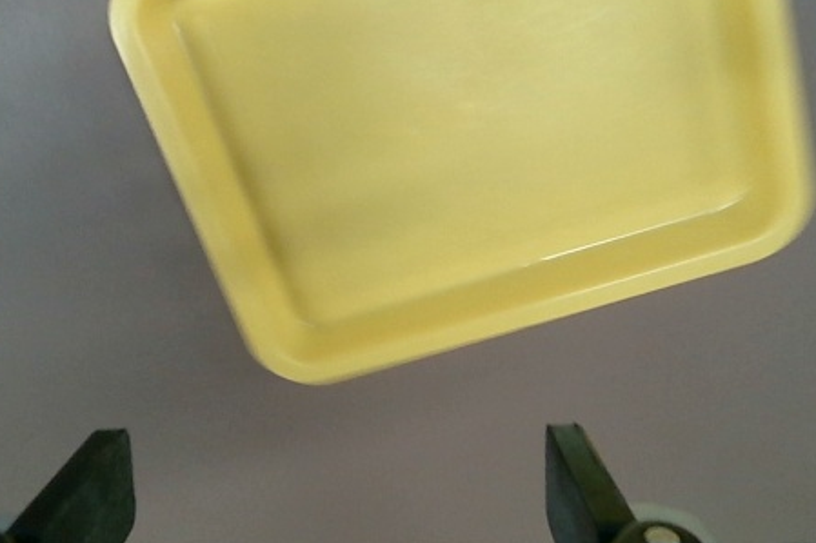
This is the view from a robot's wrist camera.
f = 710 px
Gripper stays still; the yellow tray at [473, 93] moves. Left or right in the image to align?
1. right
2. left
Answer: 2. left
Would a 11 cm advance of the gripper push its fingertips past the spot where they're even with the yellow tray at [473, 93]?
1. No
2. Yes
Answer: 1. No
